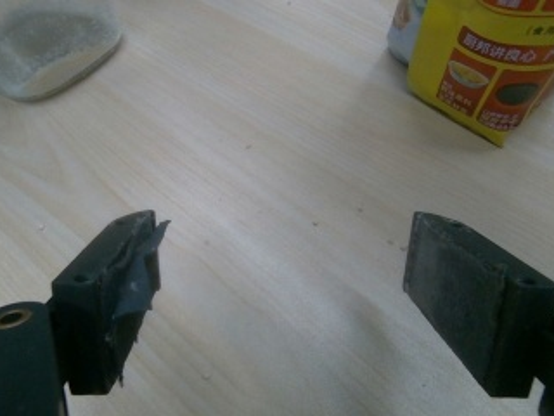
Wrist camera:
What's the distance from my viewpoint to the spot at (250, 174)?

0.16 m

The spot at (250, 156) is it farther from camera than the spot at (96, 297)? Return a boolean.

true

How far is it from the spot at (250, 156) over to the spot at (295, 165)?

0.02 m

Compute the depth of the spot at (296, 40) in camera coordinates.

0.20 m

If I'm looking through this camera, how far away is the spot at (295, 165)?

0.16 m

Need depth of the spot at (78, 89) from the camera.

0.18 m

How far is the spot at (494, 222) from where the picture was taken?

0.15 m

